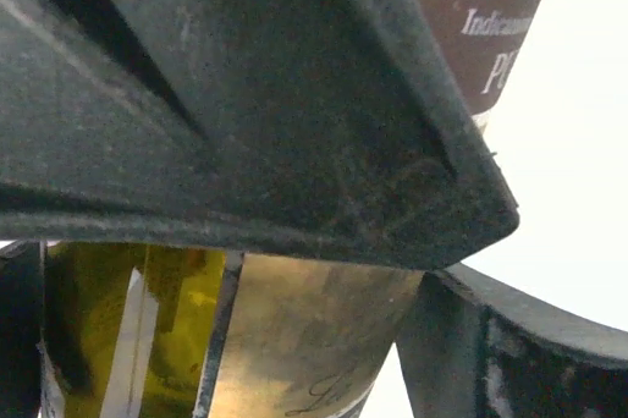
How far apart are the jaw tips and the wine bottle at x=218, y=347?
7.1 centimeters
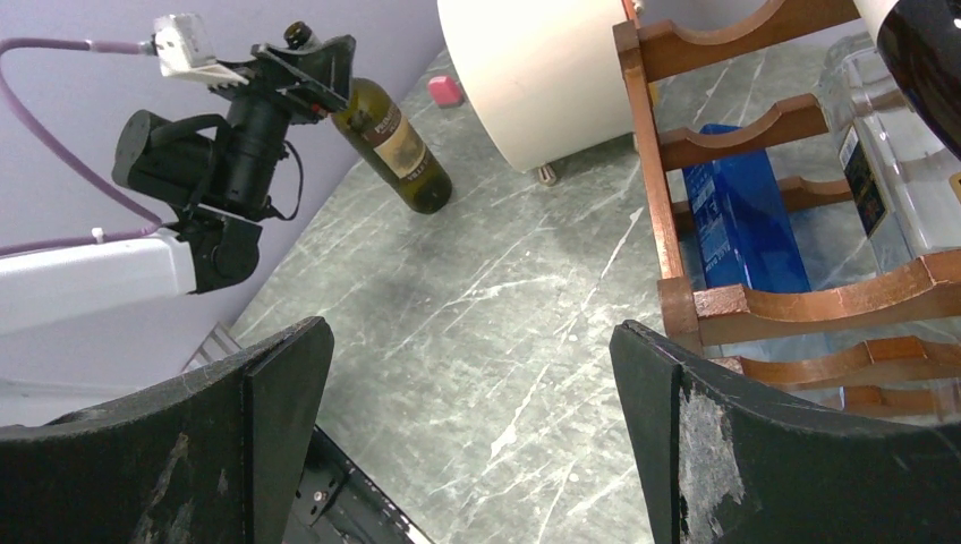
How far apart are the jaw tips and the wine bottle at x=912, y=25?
26.2 centimeters
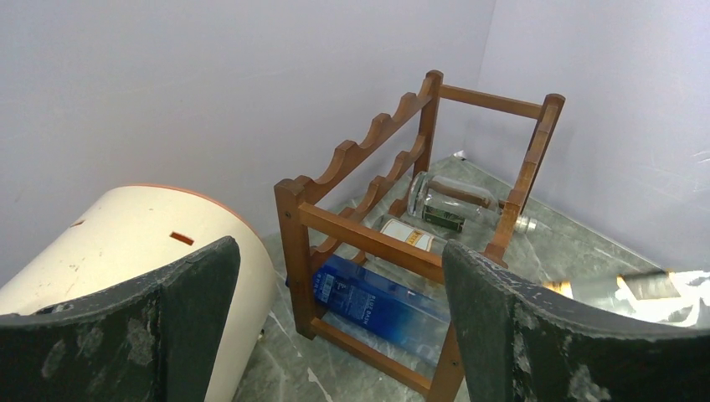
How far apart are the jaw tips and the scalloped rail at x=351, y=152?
31.1 centimeters
